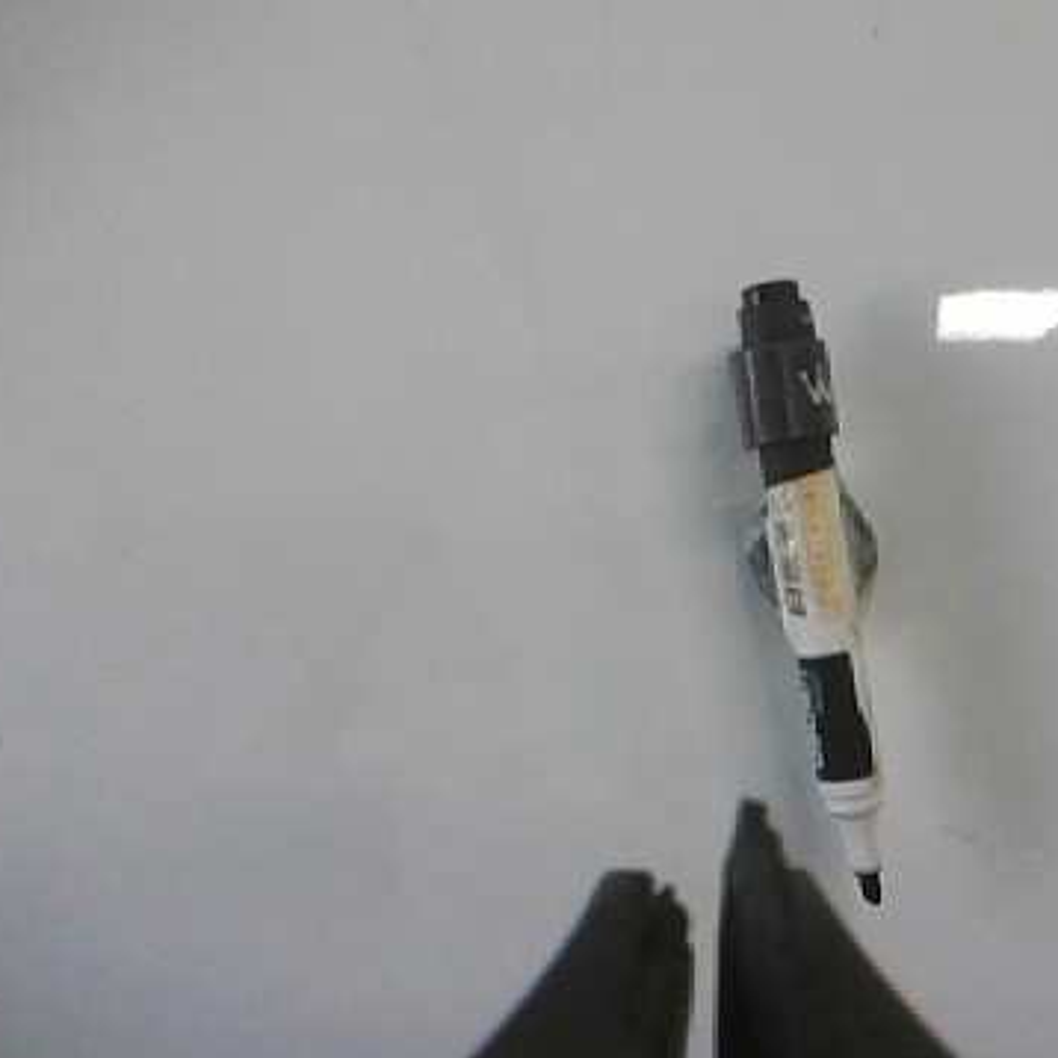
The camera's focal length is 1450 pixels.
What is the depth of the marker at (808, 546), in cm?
32.2
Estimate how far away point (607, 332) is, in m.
0.339
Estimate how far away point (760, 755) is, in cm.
34.9
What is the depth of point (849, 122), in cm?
32.8
